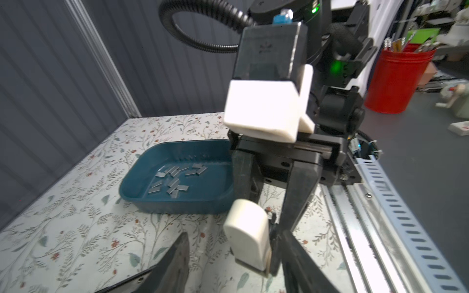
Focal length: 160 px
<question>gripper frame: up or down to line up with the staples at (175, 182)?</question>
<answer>down</answer>
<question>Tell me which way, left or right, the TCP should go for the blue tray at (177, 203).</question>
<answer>left</answer>
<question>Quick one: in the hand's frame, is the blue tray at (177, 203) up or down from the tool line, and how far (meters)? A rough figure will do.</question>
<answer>down: 0.13 meters</answer>
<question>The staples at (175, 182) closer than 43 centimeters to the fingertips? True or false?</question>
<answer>true</answer>
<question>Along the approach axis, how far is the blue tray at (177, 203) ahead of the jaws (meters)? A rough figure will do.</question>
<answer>0.16 meters</answer>
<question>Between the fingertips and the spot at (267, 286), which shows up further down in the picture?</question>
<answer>the spot at (267, 286)</answer>
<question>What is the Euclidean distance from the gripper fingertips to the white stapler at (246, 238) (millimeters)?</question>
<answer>9 millimeters</answer>
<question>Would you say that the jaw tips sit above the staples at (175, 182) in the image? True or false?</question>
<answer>false</answer>
